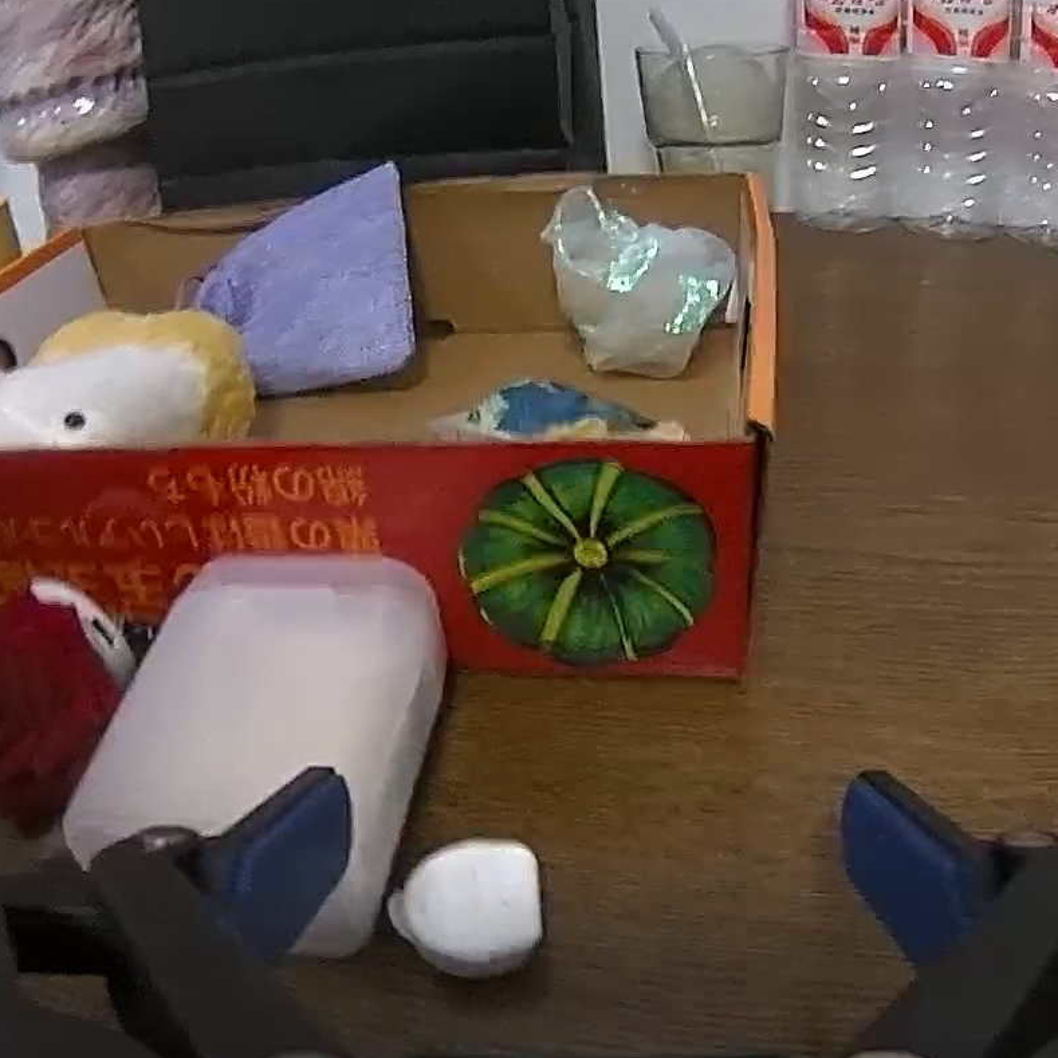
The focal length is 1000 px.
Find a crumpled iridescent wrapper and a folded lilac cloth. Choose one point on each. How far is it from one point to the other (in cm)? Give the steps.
Crumpled iridescent wrapper: at (636, 282), depth ≈ 35.8 cm
Folded lilac cloth: at (330, 288), depth ≈ 39.1 cm
Difference in the image plane ≈ 12.5 cm
Depth difference = 39.1 - 35.8 = 3.3 cm
Straight-line distance = √(difference in the image plane² + depth difference²) = √(12.5² + 3.3²) = 12.9 cm
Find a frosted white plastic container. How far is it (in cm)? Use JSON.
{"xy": [276, 724], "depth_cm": 19.3}
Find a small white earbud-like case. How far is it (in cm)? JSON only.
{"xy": [471, 908], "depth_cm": 18.4}
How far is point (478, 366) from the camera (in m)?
0.414
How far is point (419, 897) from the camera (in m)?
0.186
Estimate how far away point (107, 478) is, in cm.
23.2
